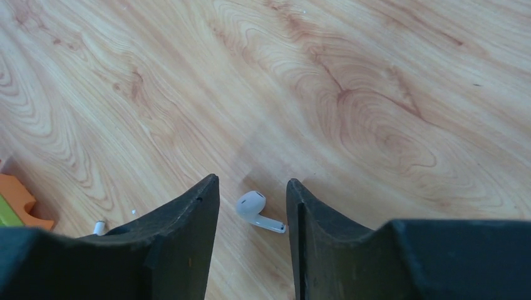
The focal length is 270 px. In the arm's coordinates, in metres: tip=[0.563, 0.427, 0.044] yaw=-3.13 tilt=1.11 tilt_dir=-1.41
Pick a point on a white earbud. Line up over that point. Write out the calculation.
White earbud: pixel (251, 202)
Spot straight below the gripper: (262, 183)
Error right in the picture ≈ -0.005 m
Error up in the picture ≈ -0.012 m
Picture right, in the arm's axes = (cos(yaw), sin(yaw)) = (cos(-3.13), sin(-3.13)) = (-1.000, -0.012)
Picture up, in the arm's axes = (-sin(yaw), cos(yaw)) = (0.012, -1.000)
Move = error right × picture right + error up × picture up = -0.005 × (-1.000, -0.012) + (-0.012) × (0.012, -1.000) = (0.005, 0.012) m
Goal = tip + move = (0.563, 0.427) + (0.005, 0.012) = (0.568, 0.439) m
Length of the move = √(0.005² + 0.012²) = 0.013 m
Lined up before moving (within 0.02 m)? 0.013 < 0.02, so yes
